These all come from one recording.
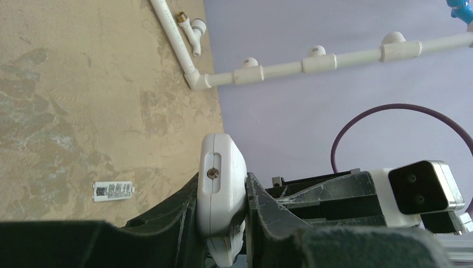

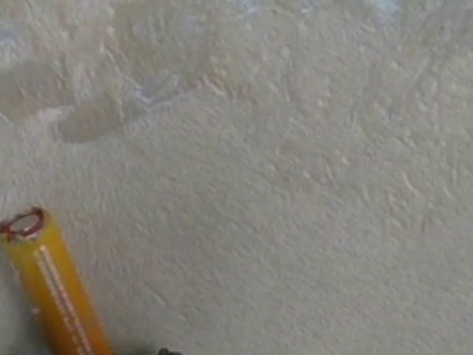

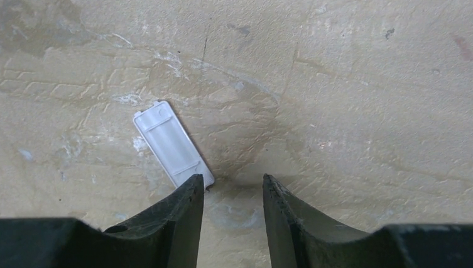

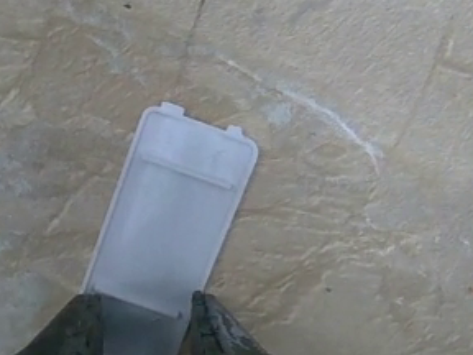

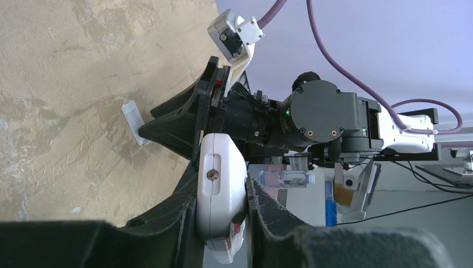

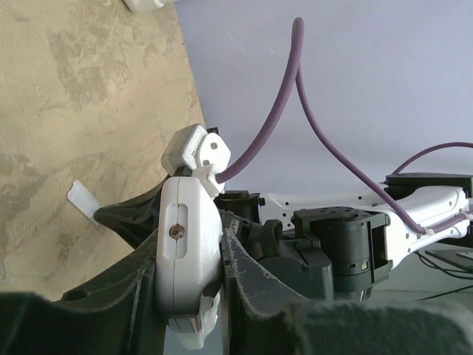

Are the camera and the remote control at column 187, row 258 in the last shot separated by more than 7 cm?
yes
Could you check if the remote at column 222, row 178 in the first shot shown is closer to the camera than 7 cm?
no
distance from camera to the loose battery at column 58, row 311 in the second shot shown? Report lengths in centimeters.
13.4 cm
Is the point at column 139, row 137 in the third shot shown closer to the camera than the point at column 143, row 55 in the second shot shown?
no
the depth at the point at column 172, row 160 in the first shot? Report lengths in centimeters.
46.3 cm
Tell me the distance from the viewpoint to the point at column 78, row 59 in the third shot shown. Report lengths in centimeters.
14.9 cm
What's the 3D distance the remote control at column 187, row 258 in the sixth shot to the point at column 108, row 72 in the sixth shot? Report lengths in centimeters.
36.7 cm
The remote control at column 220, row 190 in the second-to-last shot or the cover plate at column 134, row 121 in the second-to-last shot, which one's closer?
the remote control
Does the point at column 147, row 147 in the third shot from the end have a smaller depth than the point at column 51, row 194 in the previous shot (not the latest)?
yes
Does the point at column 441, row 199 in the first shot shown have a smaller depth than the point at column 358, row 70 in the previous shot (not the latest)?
yes
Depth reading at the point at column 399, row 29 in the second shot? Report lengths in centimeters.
14.6 cm
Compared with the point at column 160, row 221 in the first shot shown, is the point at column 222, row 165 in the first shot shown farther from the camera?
yes
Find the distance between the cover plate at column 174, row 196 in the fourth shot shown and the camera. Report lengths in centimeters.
14.5 cm
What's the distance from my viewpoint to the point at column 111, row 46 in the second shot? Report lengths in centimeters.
13.2 cm
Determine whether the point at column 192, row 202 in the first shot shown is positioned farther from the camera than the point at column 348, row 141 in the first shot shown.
no
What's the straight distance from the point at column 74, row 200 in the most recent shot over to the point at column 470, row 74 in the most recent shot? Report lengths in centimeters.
77.2 cm
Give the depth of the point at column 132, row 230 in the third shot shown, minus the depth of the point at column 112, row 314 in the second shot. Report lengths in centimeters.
-7.6 cm
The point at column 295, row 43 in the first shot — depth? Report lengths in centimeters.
74.4 cm
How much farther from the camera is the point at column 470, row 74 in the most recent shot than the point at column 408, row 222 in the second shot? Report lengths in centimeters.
51.7 cm
